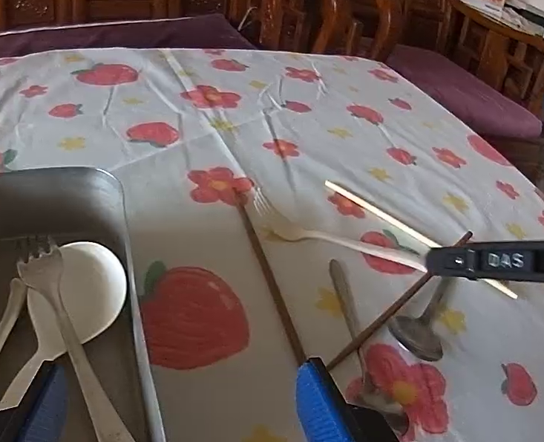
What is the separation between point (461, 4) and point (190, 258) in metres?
1.558

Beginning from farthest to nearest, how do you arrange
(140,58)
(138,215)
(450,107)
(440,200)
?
(450,107) → (140,58) → (440,200) → (138,215)

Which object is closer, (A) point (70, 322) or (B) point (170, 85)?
(A) point (70, 322)

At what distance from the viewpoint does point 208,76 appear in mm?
558

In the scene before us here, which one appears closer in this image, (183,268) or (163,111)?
(183,268)

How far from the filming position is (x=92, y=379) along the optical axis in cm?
19.7

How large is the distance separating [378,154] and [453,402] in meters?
0.288

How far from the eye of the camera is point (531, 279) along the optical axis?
0.195m

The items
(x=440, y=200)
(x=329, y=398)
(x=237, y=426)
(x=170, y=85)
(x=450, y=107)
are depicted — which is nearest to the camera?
(x=329, y=398)

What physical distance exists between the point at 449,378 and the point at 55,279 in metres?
0.244

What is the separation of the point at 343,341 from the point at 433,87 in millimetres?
911

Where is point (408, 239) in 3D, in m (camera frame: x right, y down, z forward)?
(0.114, 0.014, 0.369)

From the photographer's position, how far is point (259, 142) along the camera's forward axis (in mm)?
442

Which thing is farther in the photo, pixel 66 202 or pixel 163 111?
pixel 163 111

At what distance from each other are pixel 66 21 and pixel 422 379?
120.4 cm

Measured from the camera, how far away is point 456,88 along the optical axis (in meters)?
1.081

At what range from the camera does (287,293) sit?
11.46 inches

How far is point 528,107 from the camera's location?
124.2 centimetres

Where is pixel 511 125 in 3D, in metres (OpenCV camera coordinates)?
(0.636, -0.253, 1.061)

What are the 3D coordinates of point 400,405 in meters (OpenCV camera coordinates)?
(0.077, 0.103, 0.241)

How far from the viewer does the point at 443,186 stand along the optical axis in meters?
0.456

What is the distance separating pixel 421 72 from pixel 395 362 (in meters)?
1.019

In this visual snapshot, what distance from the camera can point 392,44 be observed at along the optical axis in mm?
856
